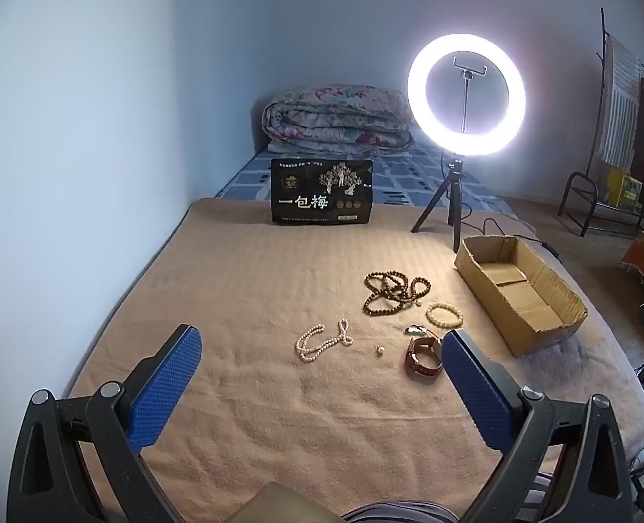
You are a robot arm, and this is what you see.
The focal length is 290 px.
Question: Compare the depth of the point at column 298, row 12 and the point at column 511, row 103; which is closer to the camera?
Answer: point at column 511, row 103

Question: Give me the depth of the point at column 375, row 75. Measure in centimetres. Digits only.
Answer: 138.0

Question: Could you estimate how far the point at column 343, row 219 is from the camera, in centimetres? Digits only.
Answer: 67.8

